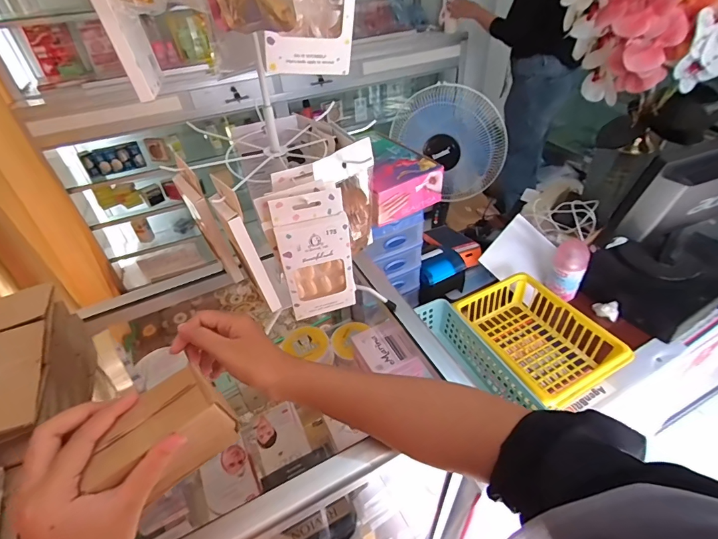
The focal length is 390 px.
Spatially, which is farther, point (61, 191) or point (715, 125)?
point (61, 191)

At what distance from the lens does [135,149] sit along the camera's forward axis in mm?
1617

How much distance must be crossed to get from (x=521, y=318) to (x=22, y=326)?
0.810 meters

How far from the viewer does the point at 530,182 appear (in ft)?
6.671

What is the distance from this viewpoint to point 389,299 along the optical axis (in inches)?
21.10

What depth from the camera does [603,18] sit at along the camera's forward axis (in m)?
0.774

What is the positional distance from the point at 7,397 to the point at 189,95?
1470mm

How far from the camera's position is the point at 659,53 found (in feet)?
2.384

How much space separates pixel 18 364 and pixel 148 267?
1.710 m

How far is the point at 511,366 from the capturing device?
0.635 meters

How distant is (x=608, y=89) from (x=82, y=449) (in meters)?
1.074

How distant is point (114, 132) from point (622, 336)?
1908 millimetres

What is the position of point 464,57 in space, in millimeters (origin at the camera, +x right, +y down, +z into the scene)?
(521, -1050, 1920)

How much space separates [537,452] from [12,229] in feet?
4.332

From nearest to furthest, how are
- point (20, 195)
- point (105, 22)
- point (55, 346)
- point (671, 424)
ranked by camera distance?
point (105, 22) < point (55, 346) < point (20, 195) < point (671, 424)

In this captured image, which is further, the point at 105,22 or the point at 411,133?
the point at 411,133

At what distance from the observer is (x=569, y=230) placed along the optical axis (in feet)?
3.193

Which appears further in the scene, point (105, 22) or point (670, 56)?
point (670, 56)

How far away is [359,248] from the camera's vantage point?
1.567 feet

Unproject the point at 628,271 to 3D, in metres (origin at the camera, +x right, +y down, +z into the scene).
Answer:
(0.559, 0.003, 0.805)

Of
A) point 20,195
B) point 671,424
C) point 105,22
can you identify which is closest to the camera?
point 105,22

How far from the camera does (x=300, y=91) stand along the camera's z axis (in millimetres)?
1683

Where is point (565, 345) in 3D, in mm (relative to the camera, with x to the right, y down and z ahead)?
(401, 148, 753)
